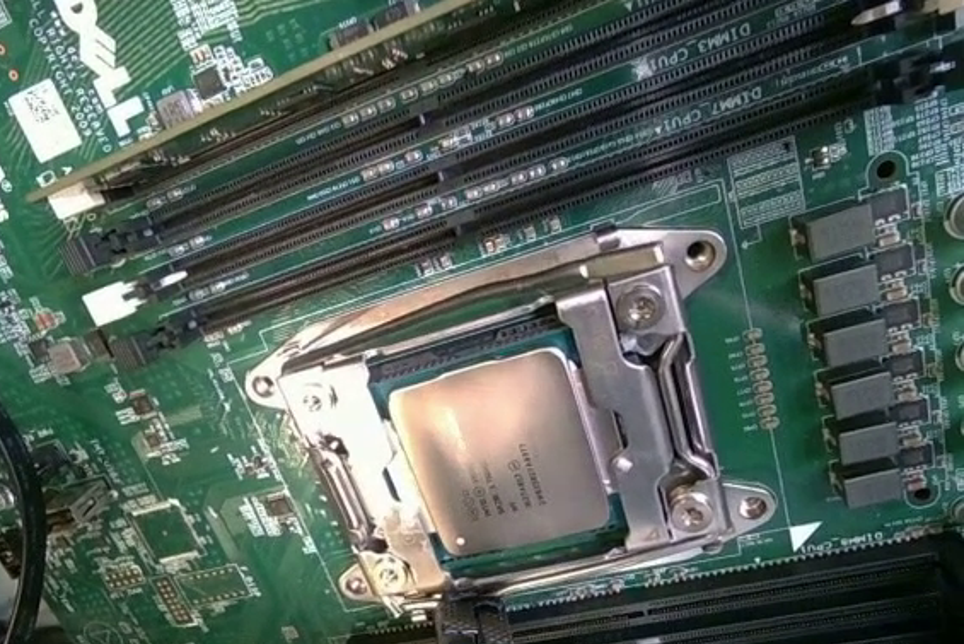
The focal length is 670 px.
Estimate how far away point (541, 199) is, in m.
0.123
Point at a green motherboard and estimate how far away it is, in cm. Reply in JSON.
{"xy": [215, 515], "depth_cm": 17.0}
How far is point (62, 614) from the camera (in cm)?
19.6
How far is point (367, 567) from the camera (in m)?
0.161
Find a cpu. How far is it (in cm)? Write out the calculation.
Pixel: (502, 451)
Opposite edges: (417, 479), (587, 433)
Apparent size = √((587 - 417)² + (479 - 433)²) = 176 px
Actual size ≈ 3.7 cm
Depth = focal length × actual size / apparent size = 670 × 3.7 / 176 = 14.1 cm
